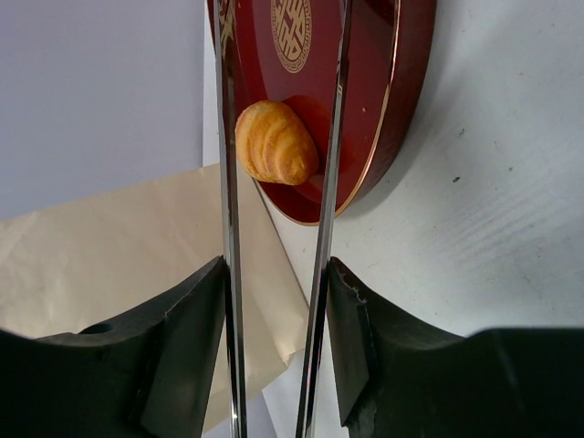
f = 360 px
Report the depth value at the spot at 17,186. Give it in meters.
0.665 m.
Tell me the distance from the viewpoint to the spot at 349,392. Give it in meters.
0.090 m.
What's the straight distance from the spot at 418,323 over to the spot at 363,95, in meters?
0.159 m.
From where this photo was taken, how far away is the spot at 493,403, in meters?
0.033 m.
